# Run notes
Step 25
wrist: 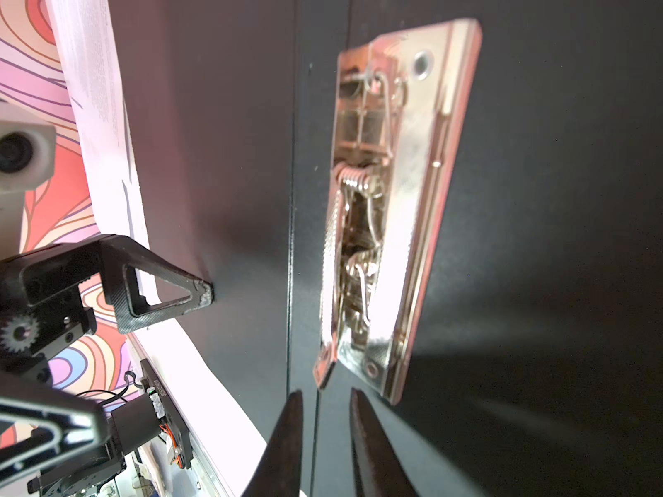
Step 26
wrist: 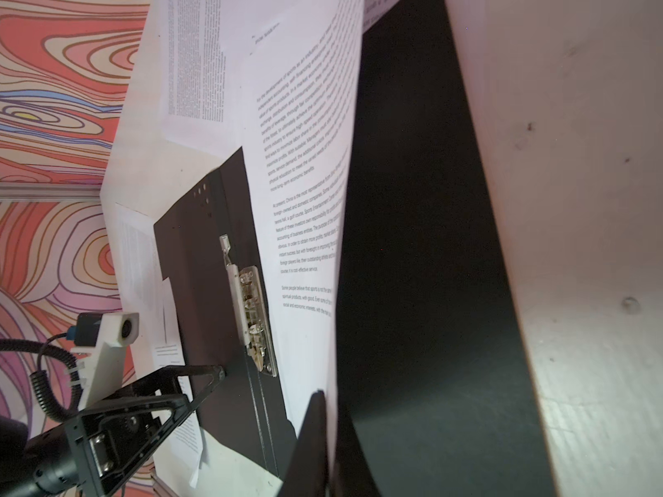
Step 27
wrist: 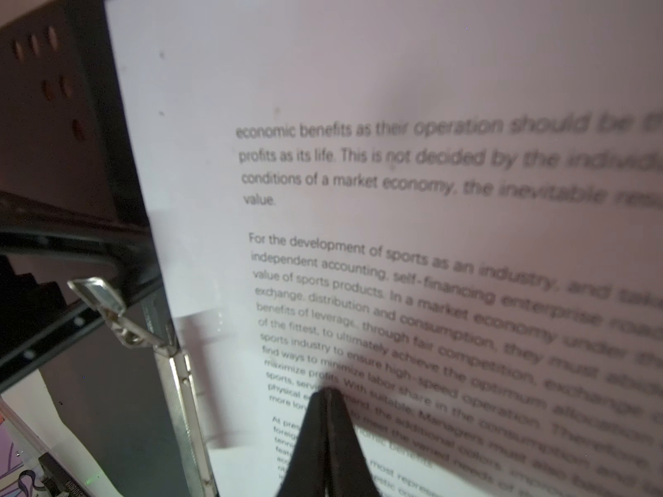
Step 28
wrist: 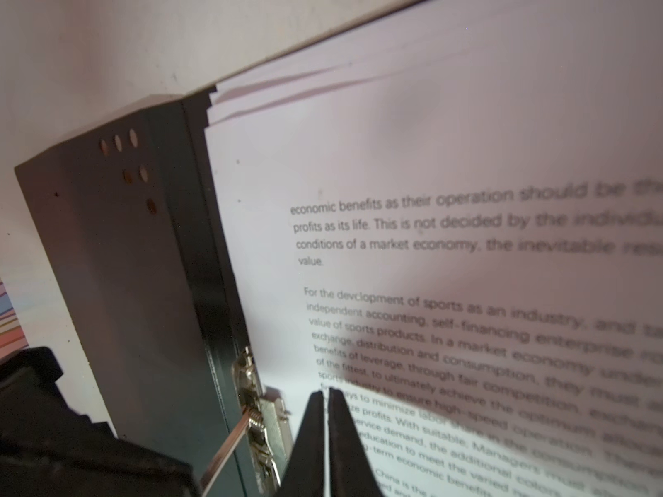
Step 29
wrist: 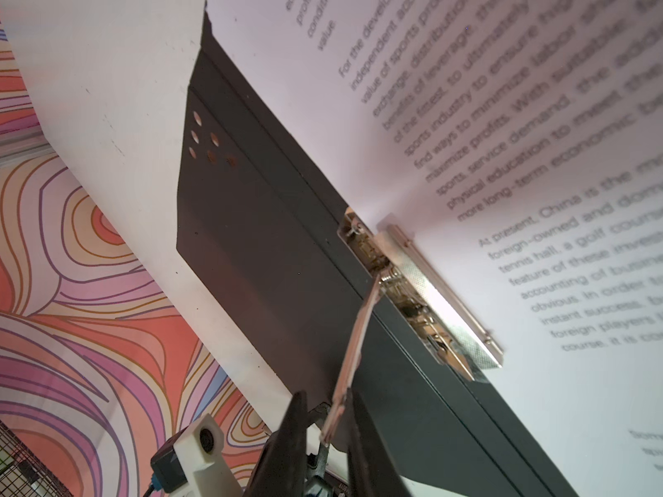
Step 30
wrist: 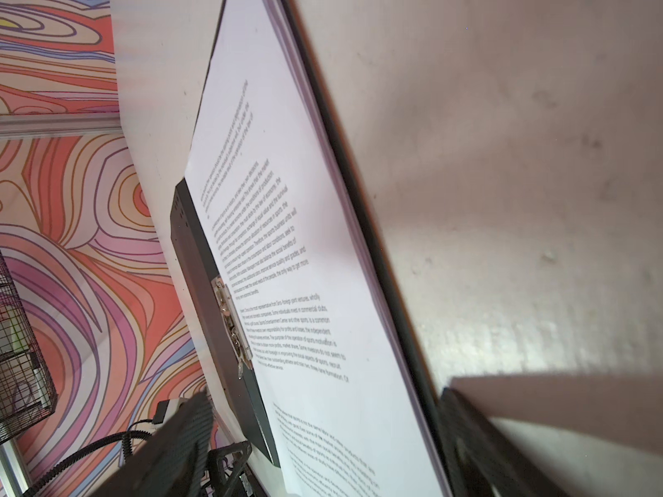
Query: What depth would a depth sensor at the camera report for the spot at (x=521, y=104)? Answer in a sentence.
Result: That's 5.9 centimeters.
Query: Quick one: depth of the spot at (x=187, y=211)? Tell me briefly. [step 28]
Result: Close to 12.1 centimeters.
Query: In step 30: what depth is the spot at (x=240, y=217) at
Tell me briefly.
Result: Roughly 18.6 centimeters from the viewpoint.
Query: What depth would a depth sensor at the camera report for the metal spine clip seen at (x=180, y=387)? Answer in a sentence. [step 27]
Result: The camera is 12.7 centimeters from the metal spine clip seen at (x=180, y=387).
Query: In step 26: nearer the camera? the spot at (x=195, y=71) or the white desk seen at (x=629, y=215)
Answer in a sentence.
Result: That would be the white desk seen at (x=629, y=215).
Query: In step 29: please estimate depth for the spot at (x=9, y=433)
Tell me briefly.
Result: Looks like 37.6 centimeters.
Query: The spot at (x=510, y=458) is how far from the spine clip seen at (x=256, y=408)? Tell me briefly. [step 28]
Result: About 11.0 centimeters.
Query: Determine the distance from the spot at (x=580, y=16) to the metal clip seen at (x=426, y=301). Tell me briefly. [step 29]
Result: About 9.7 centimeters.
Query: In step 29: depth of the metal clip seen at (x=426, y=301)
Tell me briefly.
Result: Estimated at 12.8 centimeters.
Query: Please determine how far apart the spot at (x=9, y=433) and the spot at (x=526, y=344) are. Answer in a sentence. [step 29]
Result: My estimate is 62.7 centimeters.
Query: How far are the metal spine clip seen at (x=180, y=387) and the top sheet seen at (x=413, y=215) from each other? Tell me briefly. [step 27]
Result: Somewhere around 12.8 centimeters.
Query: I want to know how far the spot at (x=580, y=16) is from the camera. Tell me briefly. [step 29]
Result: Approximately 6.2 centimeters.
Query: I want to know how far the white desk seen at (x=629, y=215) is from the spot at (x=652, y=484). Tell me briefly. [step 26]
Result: Just about 9.3 centimeters.
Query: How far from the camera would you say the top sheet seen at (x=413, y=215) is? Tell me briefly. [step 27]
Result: Approximately 6.4 centimeters.
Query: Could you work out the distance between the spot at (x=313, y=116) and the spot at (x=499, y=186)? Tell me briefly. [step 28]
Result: Straight line: 5.2 centimeters.
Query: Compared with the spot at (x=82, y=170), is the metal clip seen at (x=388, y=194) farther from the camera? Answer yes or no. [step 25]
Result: No
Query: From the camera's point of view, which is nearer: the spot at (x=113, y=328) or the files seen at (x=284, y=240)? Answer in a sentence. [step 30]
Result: The files seen at (x=284, y=240) are nearer.
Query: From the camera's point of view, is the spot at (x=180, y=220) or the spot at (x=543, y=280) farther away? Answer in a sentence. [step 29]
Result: The spot at (x=180, y=220) is the farther one.
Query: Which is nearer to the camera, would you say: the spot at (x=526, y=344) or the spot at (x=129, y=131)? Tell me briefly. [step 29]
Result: Looks like the spot at (x=526, y=344).
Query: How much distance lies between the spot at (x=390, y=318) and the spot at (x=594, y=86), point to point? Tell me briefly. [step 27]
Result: Close to 5.8 centimeters.
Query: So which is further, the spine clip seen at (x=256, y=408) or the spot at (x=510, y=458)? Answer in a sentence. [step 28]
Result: The spine clip seen at (x=256, y=408) sits farther back.
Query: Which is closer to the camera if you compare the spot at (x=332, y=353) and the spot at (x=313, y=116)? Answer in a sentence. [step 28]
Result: The spot at (x=313, y=116) is closer to the camera.
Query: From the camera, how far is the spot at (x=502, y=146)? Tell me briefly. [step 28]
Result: Maybe 6.2 centimeters.
